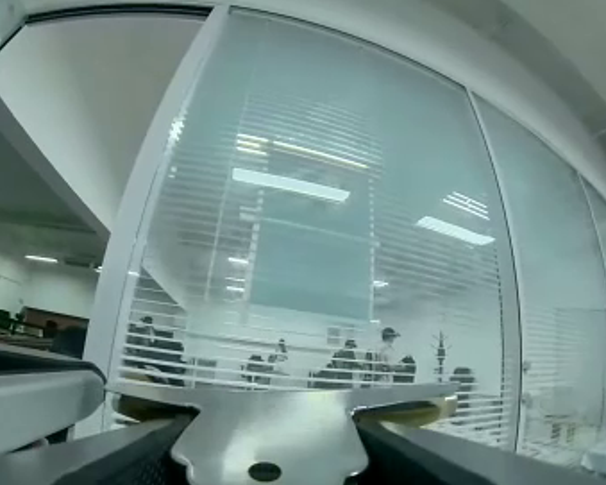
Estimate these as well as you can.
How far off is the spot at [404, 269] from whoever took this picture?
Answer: approx. 26.5 inches
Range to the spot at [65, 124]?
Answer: approx. 52.6 inches
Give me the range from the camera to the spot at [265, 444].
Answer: approx. 2.5 inches
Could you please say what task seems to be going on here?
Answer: No clear task can be made out, as the gripper isn't visibly handling any object.
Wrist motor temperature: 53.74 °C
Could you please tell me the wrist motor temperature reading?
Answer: 53.74 °C
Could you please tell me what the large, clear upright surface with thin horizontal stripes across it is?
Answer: It appears to be a glass partition with horizontal blinds seen through or reflected in it.
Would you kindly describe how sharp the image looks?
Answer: Rather soft and slightly blurry.
